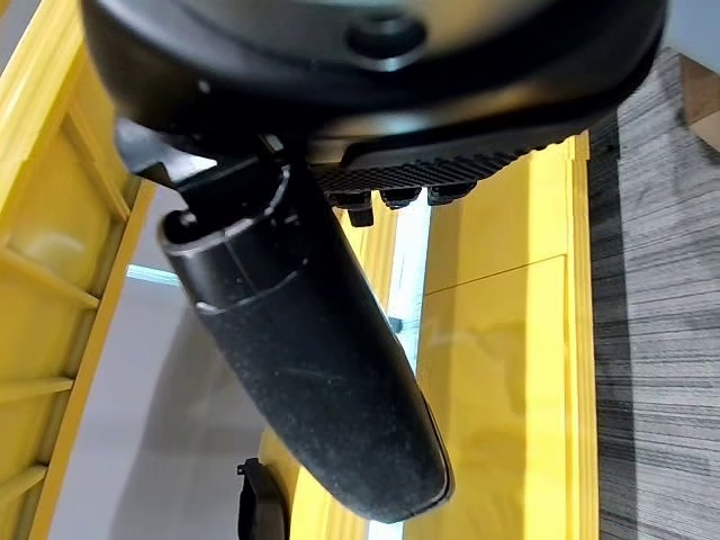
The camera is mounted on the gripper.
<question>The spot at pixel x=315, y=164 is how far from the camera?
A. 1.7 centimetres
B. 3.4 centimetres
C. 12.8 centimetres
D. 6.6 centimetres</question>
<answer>D.</answer>
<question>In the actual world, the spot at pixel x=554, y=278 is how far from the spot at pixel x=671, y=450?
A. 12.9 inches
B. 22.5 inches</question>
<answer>A.</answer>
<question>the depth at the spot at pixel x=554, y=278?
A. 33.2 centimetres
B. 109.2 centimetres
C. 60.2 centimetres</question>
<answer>C.</answer>
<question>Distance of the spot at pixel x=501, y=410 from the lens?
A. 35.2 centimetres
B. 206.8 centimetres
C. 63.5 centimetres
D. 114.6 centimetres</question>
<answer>C.</answer>
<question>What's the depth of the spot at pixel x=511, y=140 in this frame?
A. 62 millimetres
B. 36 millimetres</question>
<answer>A.</answer>
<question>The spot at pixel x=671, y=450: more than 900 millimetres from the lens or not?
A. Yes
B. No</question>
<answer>B.</answer>
